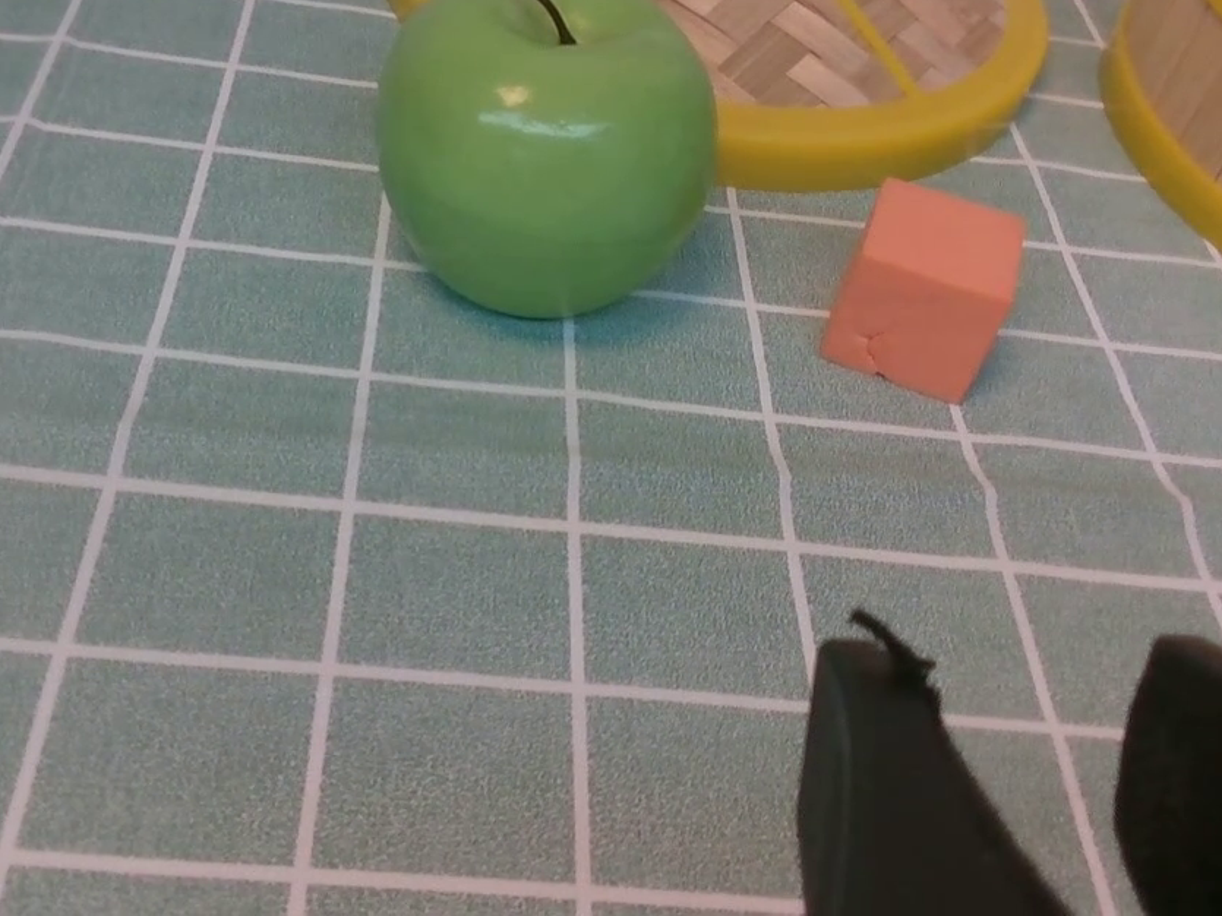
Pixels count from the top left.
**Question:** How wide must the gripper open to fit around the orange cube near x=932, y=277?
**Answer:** Looks like 3.8 centimeters.

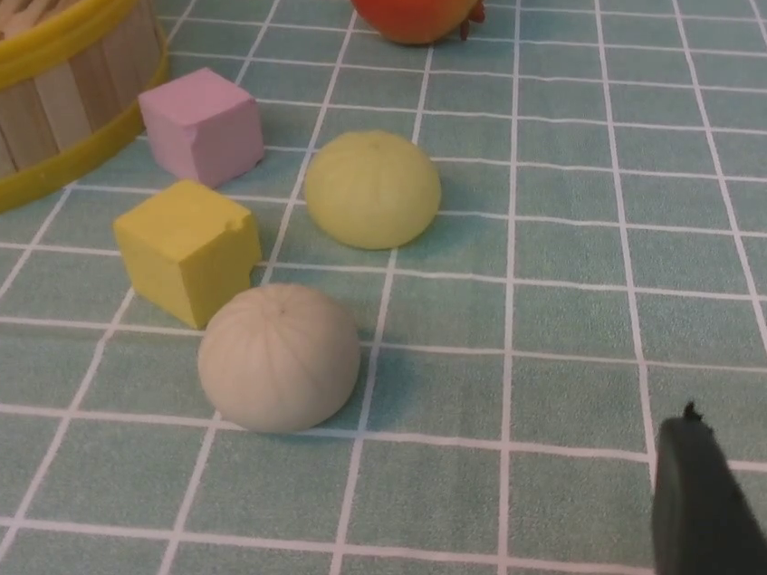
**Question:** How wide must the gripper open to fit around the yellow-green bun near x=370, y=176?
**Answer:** Looks like 5.5 centimeters.

